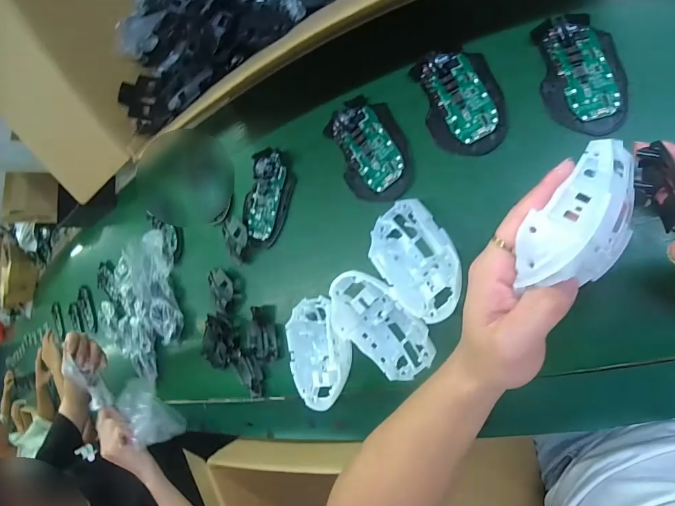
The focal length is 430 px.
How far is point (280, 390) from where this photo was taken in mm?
524

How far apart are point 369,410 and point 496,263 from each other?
10.54 inches

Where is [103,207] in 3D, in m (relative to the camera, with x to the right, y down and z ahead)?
(-0.508, -0.108, 0.811)

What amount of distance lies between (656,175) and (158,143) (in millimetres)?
621

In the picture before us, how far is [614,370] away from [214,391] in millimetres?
548

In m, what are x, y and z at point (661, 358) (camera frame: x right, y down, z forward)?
(0.260, 0.082, 0.265)

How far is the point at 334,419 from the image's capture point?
458mm

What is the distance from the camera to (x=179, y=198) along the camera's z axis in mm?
613

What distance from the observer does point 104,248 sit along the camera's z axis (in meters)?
0.813

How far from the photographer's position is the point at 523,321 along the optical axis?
21.5 centimetres

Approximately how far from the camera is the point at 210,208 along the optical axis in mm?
598

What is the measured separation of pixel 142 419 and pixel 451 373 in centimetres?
44.7

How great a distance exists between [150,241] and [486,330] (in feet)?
1.915

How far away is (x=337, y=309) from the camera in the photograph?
1.341 ft

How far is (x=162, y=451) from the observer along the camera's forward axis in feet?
2.726

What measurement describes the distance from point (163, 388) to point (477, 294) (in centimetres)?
63.5

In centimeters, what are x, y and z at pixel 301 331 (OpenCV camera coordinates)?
(-4.0, 8.4, 45.7)

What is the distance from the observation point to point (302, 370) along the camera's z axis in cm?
45.0
